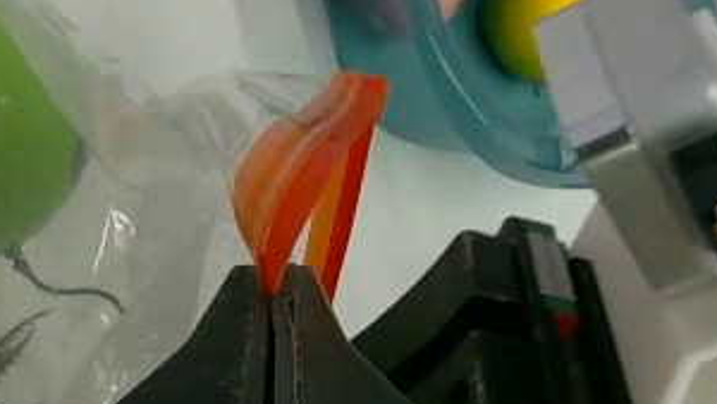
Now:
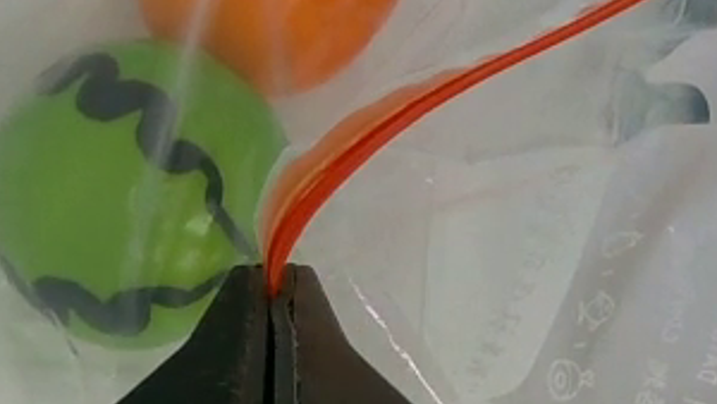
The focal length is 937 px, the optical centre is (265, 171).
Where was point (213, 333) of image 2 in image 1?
on the gripper
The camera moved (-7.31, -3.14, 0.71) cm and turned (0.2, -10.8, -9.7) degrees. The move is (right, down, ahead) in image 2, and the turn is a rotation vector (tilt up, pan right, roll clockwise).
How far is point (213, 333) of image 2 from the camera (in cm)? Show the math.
Match in image 1: it moves with the camera, so can't triangulate
Depth ≈ 11.2 cm
